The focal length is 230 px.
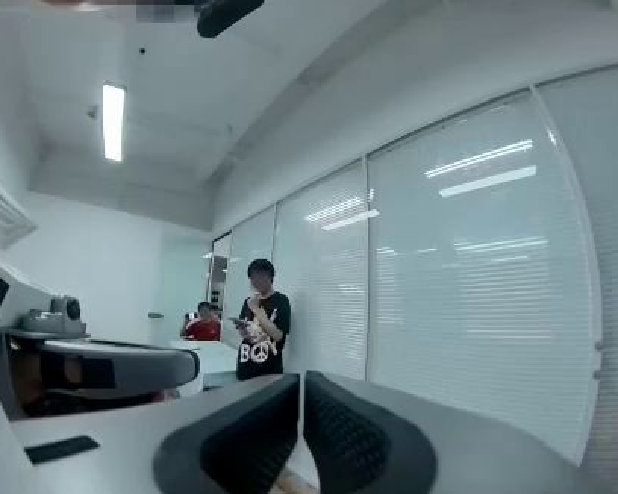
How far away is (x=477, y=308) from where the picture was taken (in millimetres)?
862

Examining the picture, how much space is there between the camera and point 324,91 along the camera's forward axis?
2067mm

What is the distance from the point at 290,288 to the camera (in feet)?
6.084

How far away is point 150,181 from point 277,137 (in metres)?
2.291

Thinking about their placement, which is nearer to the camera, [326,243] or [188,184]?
[326,243]

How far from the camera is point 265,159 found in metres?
2.699

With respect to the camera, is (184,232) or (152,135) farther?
(184,232)

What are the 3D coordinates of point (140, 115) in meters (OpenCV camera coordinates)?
(-2.031, -1.633, 2.199)

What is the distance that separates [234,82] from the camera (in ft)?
6.551

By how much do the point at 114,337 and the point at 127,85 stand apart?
318.2cm

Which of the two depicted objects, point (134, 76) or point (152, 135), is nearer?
point (134, 76)

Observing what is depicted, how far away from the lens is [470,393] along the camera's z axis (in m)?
0.780

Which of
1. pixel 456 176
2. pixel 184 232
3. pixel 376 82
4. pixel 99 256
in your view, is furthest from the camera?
pixel 184 232

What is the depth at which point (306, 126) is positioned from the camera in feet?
7.122

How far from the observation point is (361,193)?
1502 millimetres

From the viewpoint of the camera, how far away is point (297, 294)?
5.797 ft

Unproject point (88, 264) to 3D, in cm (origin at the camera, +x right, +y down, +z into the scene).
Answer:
(-305.8, 20.2, 240.9)

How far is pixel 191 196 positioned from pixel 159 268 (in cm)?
135.8

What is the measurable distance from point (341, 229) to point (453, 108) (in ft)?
3.364

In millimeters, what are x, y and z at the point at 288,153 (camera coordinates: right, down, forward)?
(-209, -982, 2318)

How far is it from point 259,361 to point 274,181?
1.793m

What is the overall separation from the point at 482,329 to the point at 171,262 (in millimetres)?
3757

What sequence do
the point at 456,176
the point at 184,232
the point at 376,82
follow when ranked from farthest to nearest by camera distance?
the point at 184,232
the point at 376,82
the point at 456,176
